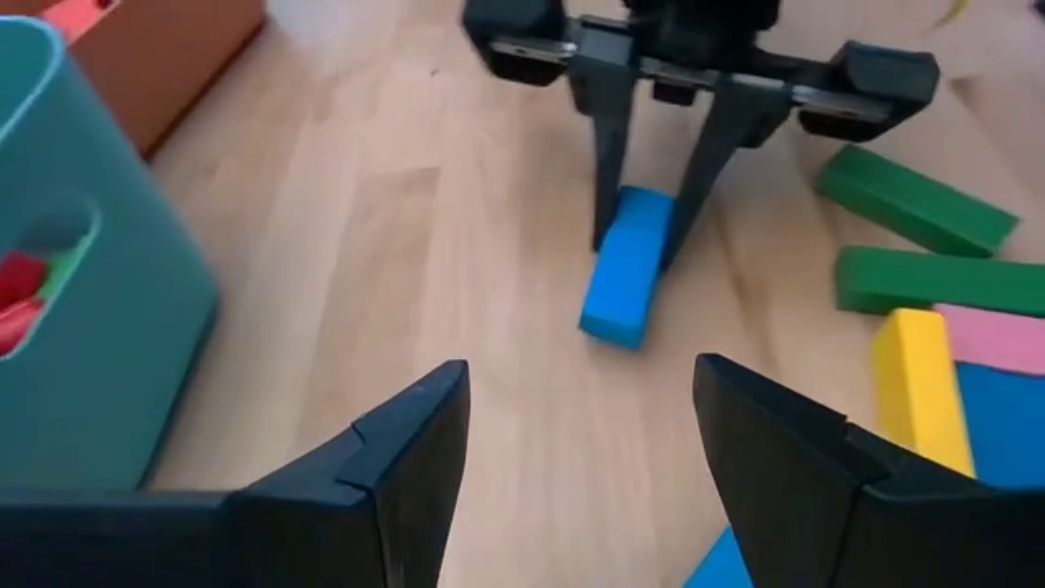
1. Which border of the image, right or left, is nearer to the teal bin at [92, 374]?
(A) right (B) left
(B) left
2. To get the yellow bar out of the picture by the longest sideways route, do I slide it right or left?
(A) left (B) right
(A) left
